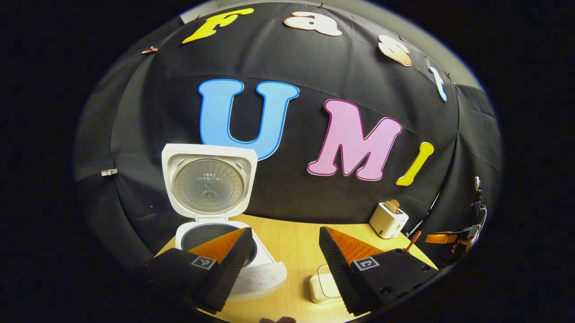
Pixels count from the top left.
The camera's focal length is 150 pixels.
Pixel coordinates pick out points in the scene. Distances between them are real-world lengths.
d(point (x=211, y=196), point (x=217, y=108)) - 12.4 inches
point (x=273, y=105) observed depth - 16.0 inches
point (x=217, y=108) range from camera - 15.7 inches
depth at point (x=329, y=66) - 14.0 inches
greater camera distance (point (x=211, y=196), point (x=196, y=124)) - point (x=196, y=124)
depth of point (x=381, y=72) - 13.7 inches
